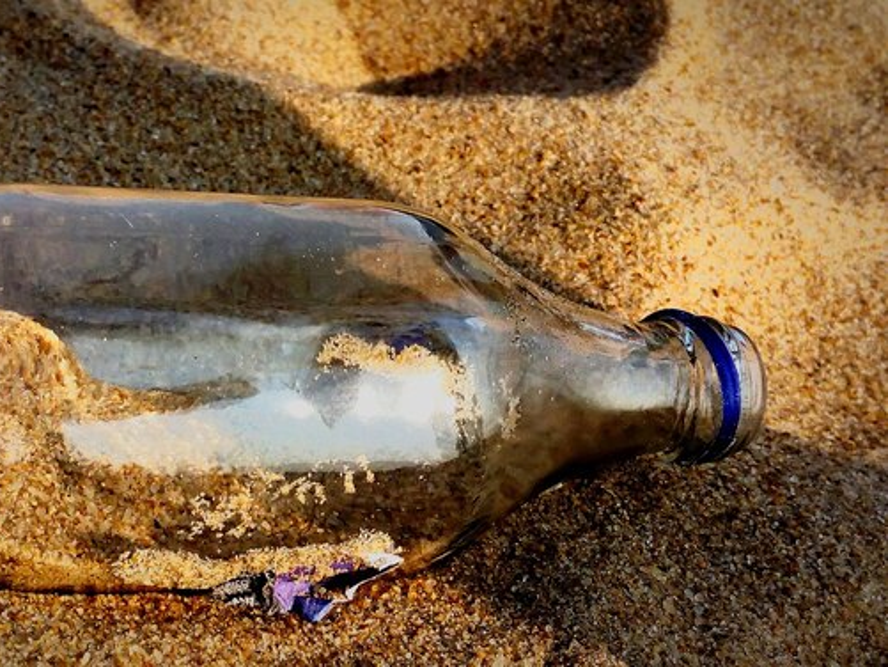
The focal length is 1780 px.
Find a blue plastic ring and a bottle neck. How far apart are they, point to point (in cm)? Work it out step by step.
Blue plastic ring: at (722, 373), depth ~ 33.9 cm
Bottle neck: at (624, 392), depth ~ 33.8 cm
Difference across the image ~ 1.9 cm
Depth difference = 33.9 - 33.8 = 0.1 cm
Total distance = sqrt(difference across the image**2 + depth difference**2) = sqrt(1.9**2 + 0.1**2) = 1.9 cm
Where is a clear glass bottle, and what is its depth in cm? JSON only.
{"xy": [243, 385], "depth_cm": 30.8}
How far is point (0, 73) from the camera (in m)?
0.44
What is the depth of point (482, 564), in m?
0.35
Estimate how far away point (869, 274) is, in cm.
43.5
